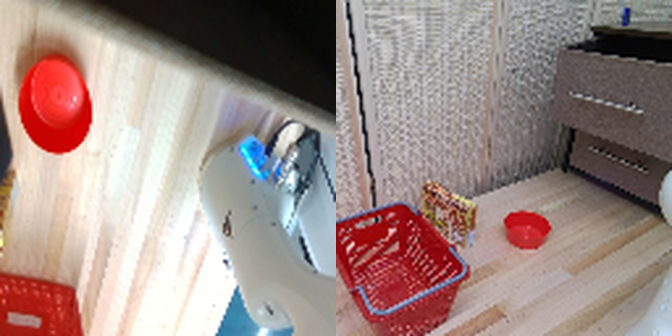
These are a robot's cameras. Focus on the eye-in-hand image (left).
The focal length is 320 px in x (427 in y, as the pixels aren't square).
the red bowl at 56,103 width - 12 cm.
